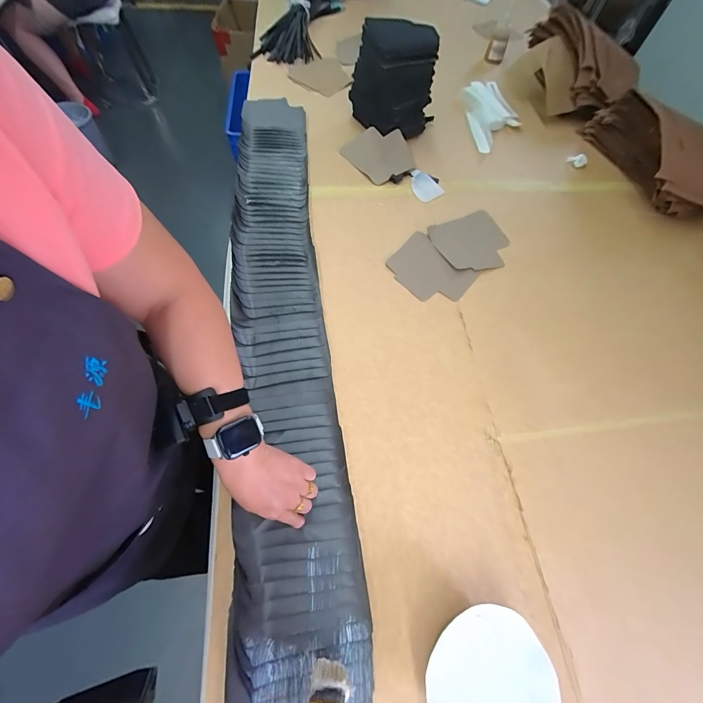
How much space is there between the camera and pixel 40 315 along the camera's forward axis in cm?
16.7

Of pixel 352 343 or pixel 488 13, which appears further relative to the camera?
pixel 488 13

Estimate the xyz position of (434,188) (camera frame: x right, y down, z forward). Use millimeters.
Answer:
(202, -396, 750)

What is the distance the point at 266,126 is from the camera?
84.9 cm

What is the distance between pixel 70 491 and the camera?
194 mm

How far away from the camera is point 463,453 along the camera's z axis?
50.7 cm

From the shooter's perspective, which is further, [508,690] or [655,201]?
[655,201]

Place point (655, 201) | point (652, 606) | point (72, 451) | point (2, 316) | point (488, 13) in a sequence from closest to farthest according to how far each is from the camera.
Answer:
point (2, 316) → point (72, 451) → point (652, 606) → point (655, 201) → point (488, 13)

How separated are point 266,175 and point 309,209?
0.144 metres

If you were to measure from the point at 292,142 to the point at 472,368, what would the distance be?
0.748m

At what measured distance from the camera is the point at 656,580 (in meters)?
0.448

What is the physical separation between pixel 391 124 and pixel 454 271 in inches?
18.16

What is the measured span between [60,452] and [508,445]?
55.1 centimetres

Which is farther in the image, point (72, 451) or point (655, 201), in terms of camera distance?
point (655, 201)

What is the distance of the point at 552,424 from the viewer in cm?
53.0

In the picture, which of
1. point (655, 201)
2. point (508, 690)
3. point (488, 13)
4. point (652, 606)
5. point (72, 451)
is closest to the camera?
point (72, 451)

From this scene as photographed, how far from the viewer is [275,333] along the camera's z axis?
0.574 metres

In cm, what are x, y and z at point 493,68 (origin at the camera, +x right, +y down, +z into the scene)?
(47.6, -95.1, 103.5)

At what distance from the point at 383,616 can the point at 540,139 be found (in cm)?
115.1

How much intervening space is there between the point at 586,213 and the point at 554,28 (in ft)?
1.911

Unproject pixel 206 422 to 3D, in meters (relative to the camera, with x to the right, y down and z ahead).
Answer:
(-0.160, 0.078, 0.339)

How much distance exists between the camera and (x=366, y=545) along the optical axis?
17.21 inches

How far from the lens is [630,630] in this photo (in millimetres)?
413
